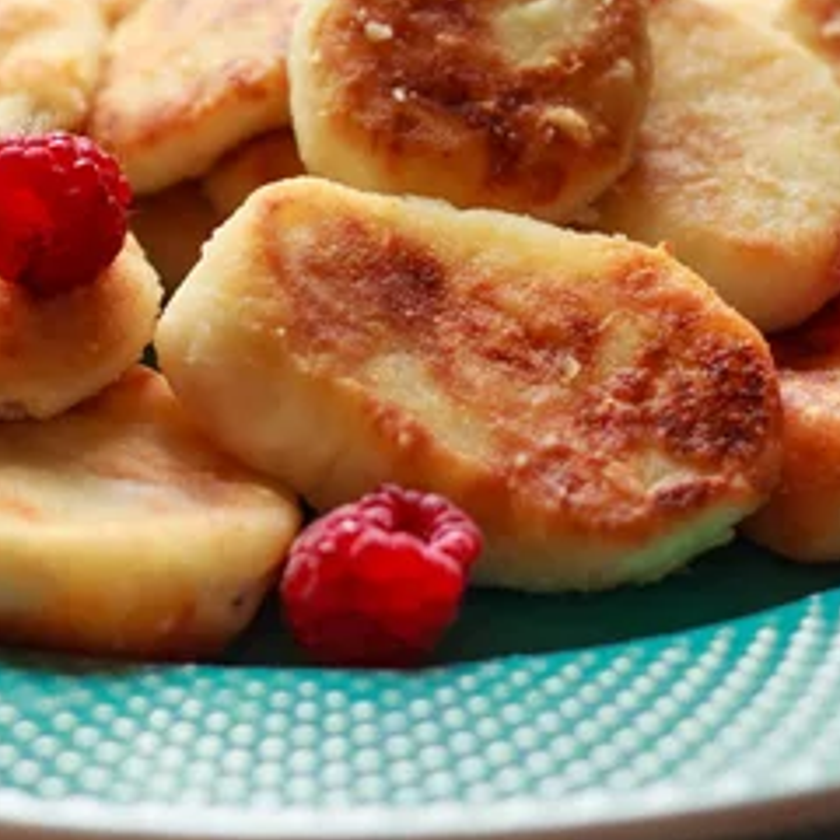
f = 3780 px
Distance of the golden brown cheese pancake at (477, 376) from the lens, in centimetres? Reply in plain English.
The estimated depth of the golden brown cheese pancake at (477, 376) from the camera is 40.0 centimetres.
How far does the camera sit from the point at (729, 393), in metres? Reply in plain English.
The point at (729, 393) is at a depth of 0.399 metres.
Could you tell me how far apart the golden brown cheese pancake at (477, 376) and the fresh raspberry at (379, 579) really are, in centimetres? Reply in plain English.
The vector from the golden brown cheese pancake at (477, 376) to the fresh raspberry at (379, 579) has a length of 3.2 centimetres.
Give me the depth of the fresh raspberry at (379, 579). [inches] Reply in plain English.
The fresh raspberry at (379, 579) lies at roughly 14.9 inches from the camera.
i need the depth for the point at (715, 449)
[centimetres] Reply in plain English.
The camera sees the point at (715, 449) at a depth of 39.5 centimetres.
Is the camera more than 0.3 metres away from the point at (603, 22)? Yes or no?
yes
